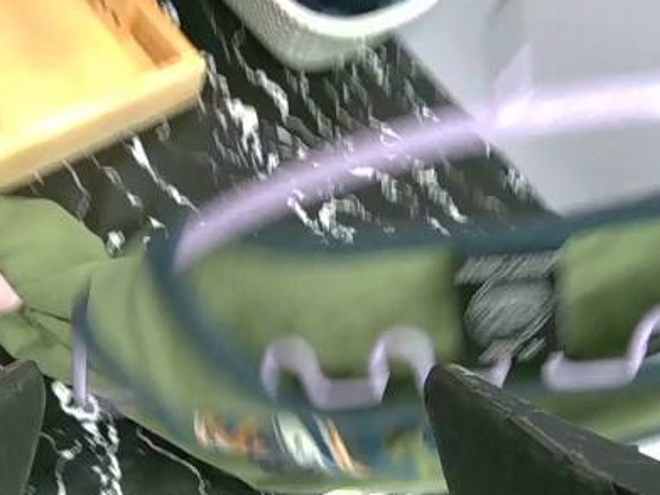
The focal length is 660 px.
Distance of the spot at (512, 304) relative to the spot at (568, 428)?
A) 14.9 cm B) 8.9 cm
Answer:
A
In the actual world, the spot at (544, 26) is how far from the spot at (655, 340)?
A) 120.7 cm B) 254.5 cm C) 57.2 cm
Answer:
C
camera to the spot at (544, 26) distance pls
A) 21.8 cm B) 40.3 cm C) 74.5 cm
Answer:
C
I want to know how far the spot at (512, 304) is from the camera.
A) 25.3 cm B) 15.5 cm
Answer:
A
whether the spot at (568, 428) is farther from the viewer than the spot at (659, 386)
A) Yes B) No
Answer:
B
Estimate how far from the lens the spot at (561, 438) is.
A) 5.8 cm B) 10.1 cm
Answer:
B
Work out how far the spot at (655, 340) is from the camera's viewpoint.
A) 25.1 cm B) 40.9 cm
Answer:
A
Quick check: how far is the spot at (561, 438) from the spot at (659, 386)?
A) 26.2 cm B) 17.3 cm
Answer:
B
